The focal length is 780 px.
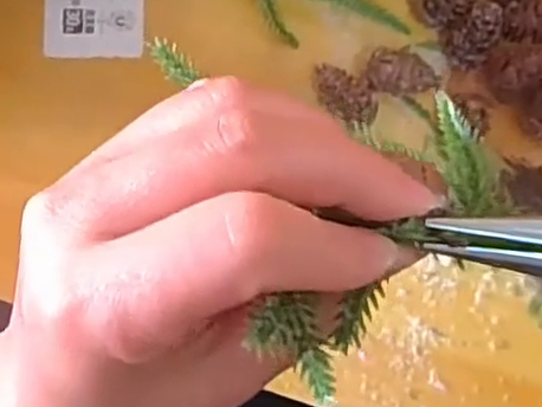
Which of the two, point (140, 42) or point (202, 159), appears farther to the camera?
point (140, 42)

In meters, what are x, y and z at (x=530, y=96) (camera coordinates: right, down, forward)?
(0.124, -0.051, 0.383)

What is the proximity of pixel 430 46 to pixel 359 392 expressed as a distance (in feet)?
0.57

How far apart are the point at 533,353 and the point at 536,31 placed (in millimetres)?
154

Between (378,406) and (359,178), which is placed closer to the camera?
(359,178)

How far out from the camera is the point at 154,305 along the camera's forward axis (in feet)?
0.46

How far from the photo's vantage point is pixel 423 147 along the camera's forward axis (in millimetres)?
388

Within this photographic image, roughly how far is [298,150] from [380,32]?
257 millimetres

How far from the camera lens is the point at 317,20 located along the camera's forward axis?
1.277ft

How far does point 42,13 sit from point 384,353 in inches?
9.22

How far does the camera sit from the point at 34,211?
0.526 feet

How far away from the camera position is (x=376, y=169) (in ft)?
0.54

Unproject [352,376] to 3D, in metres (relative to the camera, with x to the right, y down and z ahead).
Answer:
(0.038, 0.082, 0.376)

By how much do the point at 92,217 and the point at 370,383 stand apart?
251mm

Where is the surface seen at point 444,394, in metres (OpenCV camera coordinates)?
(0.082, 0.090, 0.379)

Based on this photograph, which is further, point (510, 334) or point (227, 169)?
point (510, 334)

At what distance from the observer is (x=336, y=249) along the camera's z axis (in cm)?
15.3

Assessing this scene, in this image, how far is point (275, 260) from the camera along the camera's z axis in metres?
0.14

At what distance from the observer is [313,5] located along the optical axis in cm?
39.0

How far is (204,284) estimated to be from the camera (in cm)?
13.8

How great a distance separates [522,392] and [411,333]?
60 mm
